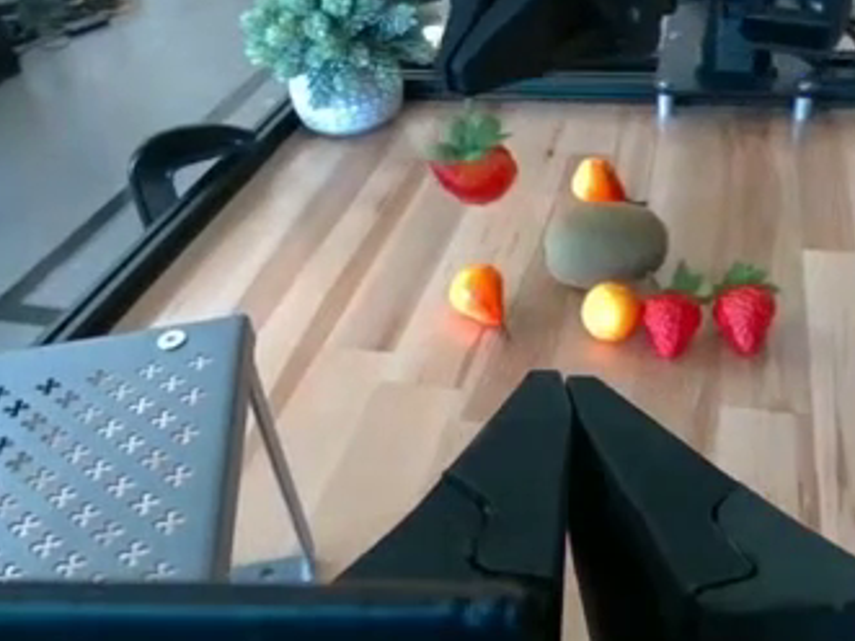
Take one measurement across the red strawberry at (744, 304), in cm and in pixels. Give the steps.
Real span ≈ 4.3 cm
Edge pixels: (730, 341), (759, 270)
Span in the image = √((759 − 730)² + (341 − 270)²) = 77 px
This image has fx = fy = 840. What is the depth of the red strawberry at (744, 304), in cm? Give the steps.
Distance = focal length × real span ÷ span in the image = 840 × 4.3 ÷ 77 = 46.9 cm
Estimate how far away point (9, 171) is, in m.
2.828
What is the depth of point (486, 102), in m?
0.755
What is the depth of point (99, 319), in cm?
52.0
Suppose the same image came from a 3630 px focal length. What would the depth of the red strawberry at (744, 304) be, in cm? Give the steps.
Distance = focal length × real span ÷ span in the image = 3630 × 4.3 ÷ 77 = 202.7 cm
